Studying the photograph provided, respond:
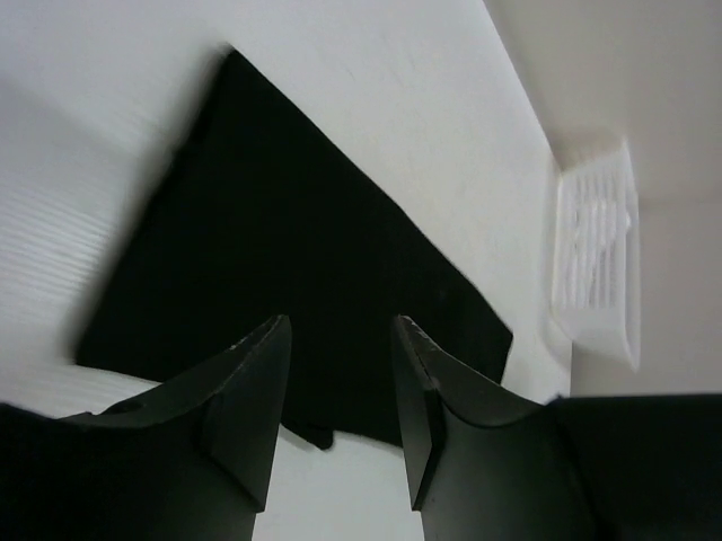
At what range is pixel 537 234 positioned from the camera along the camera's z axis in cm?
65.7

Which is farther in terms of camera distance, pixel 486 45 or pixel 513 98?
pixel 513 98

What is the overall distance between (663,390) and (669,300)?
16.6cm

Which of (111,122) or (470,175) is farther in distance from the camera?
(470,175)

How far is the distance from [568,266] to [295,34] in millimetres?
602

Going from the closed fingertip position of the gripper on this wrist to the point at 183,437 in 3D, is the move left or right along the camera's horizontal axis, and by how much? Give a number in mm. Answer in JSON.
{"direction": "left", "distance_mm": 20}

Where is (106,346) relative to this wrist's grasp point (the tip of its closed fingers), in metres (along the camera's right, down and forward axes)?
(-0.096, 0.012, 0.030)

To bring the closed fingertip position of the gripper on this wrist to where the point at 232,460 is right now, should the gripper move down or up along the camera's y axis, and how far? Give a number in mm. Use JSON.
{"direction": "down", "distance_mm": 21}

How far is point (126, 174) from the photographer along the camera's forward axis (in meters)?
0.19

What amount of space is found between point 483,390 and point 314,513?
0.23 meters

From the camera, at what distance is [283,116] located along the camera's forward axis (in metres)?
0.26

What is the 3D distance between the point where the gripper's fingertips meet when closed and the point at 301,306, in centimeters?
11.3

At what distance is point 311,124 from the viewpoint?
0.907 feet

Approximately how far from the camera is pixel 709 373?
0.72m

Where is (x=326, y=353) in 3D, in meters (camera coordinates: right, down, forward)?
(-0.016, 0.047, 0.272)

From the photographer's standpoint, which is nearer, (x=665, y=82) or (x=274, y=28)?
(x=274, y=28)

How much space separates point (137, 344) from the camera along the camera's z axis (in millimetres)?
189

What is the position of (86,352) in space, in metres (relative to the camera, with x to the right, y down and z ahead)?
(-0.106, 0.030, 0.173)

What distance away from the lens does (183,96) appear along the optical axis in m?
0.21

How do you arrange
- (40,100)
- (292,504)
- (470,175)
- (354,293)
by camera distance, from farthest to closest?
(470,175)
(354,293)
(292,504)
(40,100)

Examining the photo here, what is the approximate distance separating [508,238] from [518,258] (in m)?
0.04

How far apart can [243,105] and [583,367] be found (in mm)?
826

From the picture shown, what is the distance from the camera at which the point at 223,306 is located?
0.722 ft

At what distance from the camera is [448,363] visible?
0.318 ft

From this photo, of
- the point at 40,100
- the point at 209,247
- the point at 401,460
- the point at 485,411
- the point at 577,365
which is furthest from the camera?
the point at 577,365

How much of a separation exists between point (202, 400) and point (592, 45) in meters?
0.69

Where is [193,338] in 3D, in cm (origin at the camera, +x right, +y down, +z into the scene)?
(-7.5, 2.9, 20.8)
